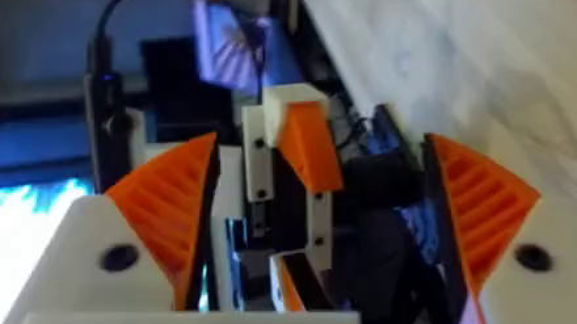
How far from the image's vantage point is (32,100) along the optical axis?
170.49 inches

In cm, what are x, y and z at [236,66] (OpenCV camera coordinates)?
(-13.4, -25.1, 125.1)

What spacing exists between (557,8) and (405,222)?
31.8 centimetres

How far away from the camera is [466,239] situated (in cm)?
15.9

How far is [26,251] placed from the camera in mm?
3143

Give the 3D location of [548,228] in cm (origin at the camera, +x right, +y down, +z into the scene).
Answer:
(8.6, 2.2, 15.4)

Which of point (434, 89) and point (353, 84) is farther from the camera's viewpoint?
point (353, 84)

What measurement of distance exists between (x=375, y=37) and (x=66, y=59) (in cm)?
450.8

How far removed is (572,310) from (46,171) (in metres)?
3.997

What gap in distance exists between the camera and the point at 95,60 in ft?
1.221

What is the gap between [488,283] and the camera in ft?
0.451

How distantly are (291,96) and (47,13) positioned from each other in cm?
477.8

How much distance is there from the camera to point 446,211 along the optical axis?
17.1cm

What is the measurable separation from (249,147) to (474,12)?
8.22 inches

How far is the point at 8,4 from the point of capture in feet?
14.068

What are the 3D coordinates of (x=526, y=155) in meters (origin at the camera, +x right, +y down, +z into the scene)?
(0.171, -0.005, 0.333)

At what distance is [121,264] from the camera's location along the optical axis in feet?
0.490

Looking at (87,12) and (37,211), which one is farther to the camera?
(87,12)

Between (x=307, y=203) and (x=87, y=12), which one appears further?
(x=87, y=12)

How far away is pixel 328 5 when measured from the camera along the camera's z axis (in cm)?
77.6

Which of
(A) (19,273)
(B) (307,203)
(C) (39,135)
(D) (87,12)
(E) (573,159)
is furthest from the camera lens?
(D) (87,12)

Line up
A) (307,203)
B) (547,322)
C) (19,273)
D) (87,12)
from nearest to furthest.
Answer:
(547,322), (307,203), (19,273), (87,12)

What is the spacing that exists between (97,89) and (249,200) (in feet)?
0.475
